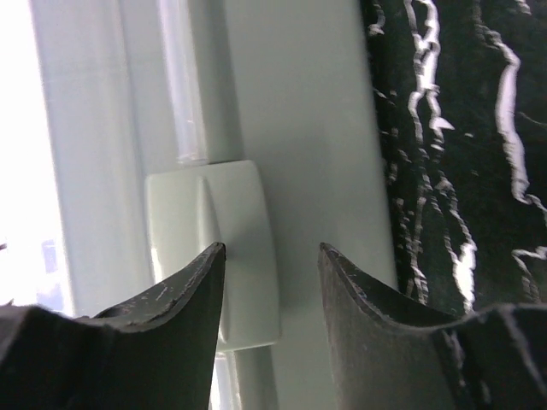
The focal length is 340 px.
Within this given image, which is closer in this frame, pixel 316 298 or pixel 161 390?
pixel 161 390

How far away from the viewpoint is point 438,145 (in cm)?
15.9

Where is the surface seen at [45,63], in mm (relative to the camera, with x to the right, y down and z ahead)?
(-117, -74, 168)

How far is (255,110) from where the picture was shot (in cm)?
17.6

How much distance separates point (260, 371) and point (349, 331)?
98 mm

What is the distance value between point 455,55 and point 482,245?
82mm

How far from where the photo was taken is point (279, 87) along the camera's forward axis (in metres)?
0.180

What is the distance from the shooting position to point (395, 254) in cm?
21.1

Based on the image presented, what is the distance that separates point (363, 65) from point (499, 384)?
19.6 cm

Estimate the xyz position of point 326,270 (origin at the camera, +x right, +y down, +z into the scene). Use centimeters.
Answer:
(1.9, 2.3, 12.6)

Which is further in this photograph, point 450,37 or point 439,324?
point 450,37

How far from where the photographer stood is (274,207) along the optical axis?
17.6cm

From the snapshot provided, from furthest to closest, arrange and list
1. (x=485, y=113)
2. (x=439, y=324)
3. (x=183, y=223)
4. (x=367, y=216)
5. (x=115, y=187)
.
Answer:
(x=367, y=216) → (x=115, y=187) → (x=183, y=223) → (x=485, y=113) → (x=439, y=324)

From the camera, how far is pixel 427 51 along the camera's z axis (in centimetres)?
15.8

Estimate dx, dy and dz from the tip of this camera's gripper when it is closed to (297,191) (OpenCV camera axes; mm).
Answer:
(13, -28, 31)

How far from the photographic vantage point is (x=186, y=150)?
0.551 ft

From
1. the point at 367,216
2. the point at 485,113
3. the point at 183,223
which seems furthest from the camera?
the point at 367,216

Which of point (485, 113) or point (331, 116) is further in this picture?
point (331, 116)

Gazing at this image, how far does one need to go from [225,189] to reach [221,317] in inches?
2.34

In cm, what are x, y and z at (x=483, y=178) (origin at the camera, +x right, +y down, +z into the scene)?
(8.4, -1.2, 13.6)

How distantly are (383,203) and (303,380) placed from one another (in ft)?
0.360

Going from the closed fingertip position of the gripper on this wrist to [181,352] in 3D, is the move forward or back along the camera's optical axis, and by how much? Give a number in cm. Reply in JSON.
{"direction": "back", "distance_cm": 6.9}

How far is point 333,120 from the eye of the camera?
19.0 centimetres

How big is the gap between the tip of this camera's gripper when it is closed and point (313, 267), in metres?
0.041

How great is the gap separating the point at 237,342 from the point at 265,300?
0.076ft

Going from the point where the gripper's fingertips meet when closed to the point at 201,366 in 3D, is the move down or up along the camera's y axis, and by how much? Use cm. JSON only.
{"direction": "down", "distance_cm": 2.8}

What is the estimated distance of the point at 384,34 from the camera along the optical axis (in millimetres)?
191
